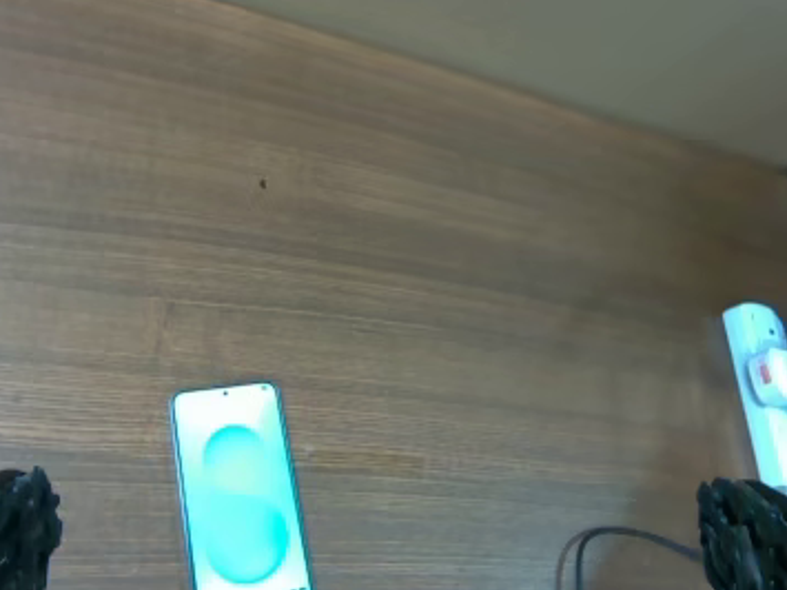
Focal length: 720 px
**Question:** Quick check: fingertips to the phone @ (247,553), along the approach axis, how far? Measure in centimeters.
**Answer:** It's 23.5 cm.

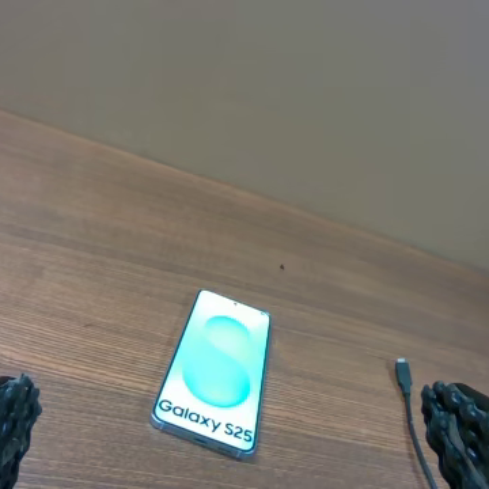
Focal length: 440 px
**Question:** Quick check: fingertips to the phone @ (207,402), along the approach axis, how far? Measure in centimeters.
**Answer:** It's 14.6 cm.

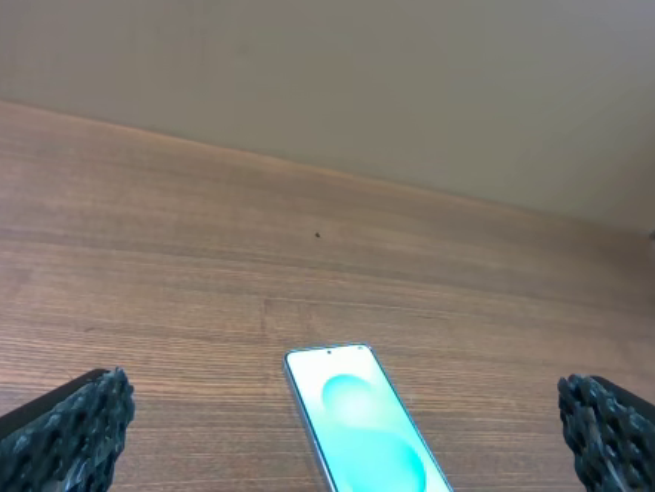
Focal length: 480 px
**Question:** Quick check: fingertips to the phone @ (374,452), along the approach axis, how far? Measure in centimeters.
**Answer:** It's 12.6 cm.

